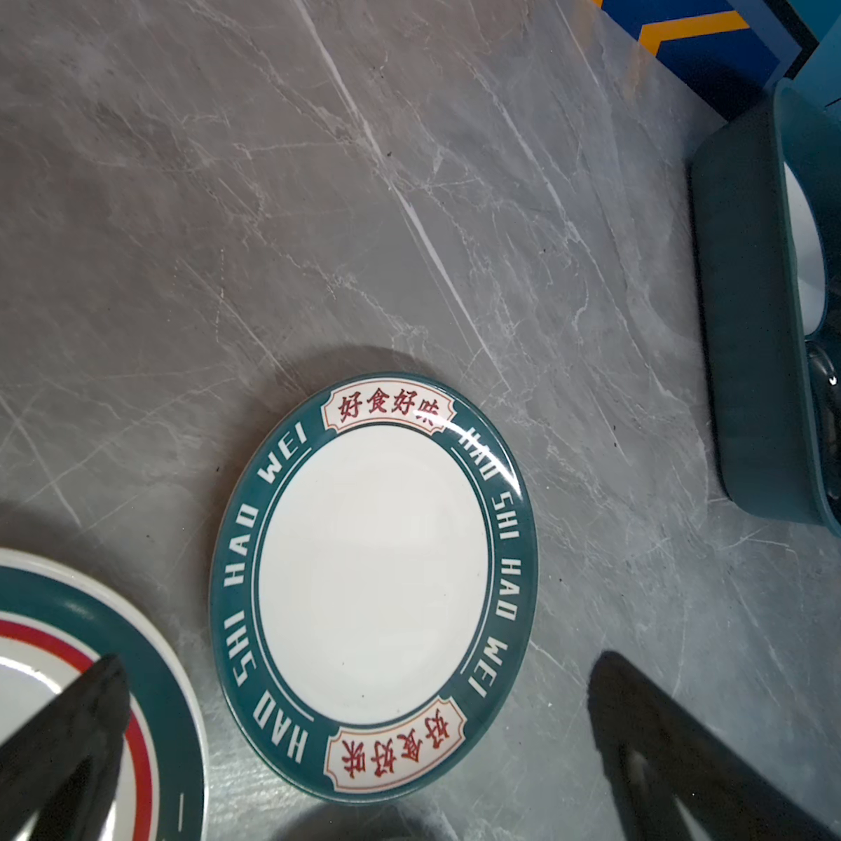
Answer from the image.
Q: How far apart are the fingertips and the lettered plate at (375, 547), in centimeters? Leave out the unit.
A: 14.3
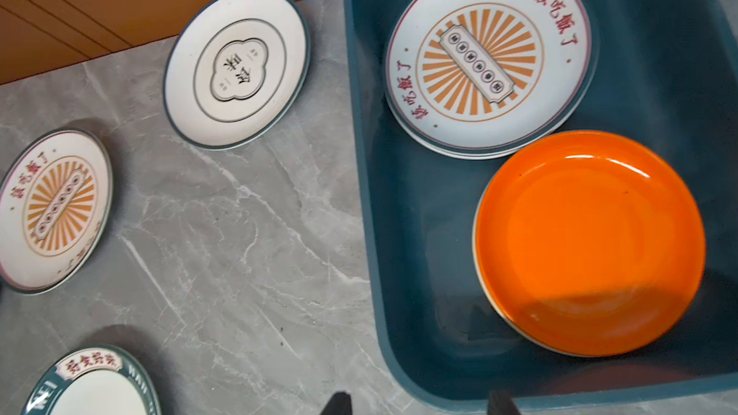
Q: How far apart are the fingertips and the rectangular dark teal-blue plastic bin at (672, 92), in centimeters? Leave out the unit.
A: 29.2
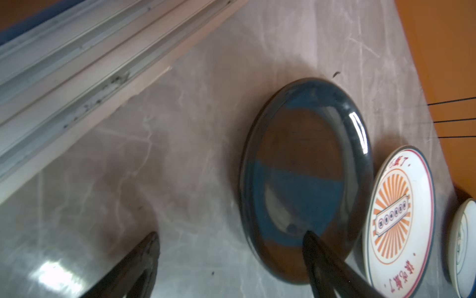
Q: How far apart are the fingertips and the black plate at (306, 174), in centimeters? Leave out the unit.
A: 8.7
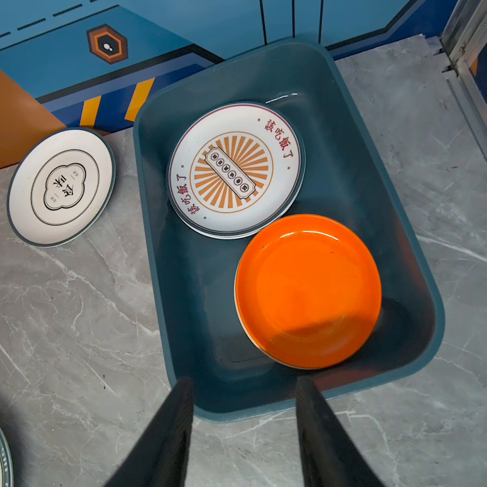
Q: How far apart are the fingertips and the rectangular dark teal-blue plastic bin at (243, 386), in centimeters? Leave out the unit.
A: 21.9
